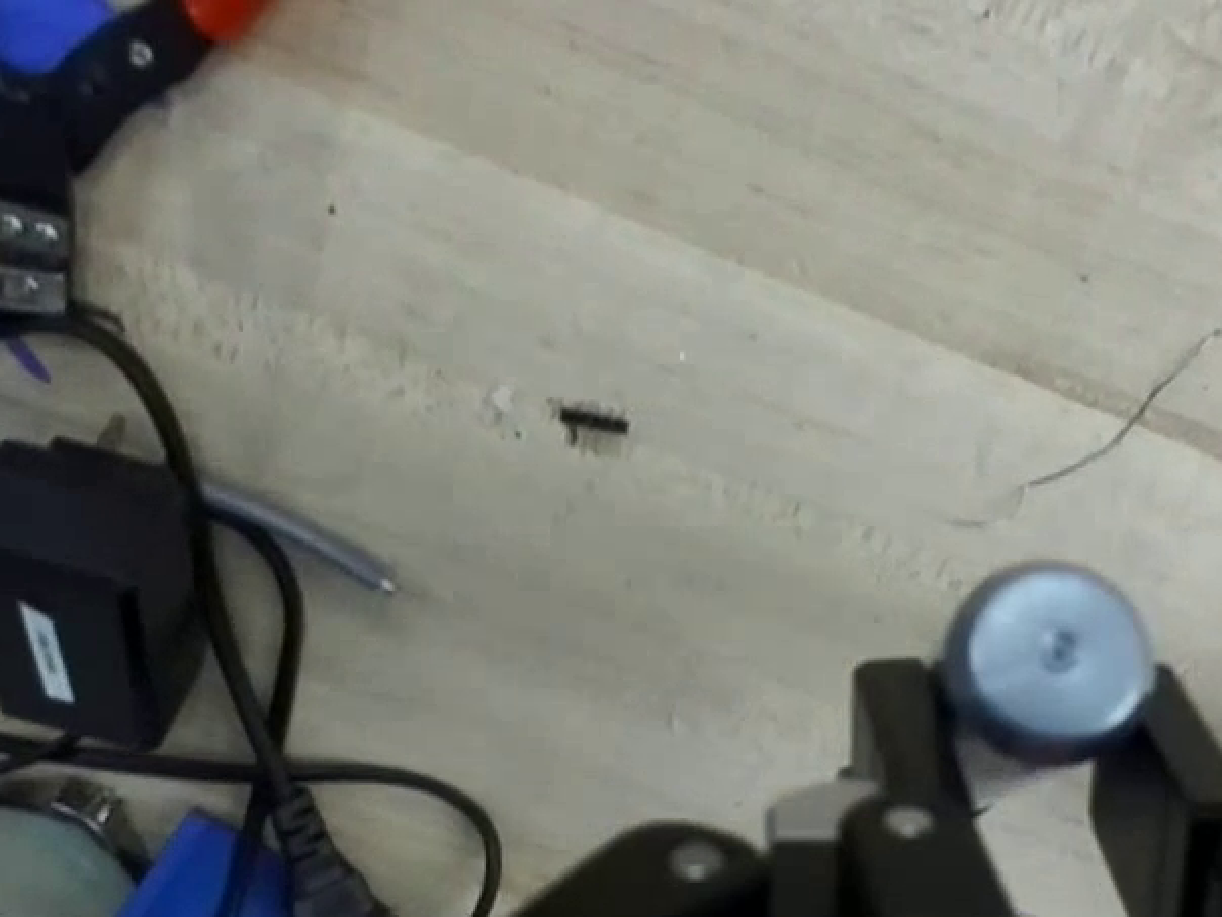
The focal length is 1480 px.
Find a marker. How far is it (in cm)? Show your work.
Location: (1053, 664)
Edge pixels: (949, 705), (1144, 626)
Size in pixels = sqrt((1144 - 949)^2 + (705 - 626)^2) = 210 px
True size ≈ 2.2 cm
Depth = focal length * true size / size in pixels = 1480 * 2.2 / 210 = 15.5 cm
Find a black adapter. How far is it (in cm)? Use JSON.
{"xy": [83, 586], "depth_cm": 29.7}
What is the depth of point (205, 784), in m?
0.384
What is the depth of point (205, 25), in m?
0.279
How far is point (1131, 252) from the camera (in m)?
0.303
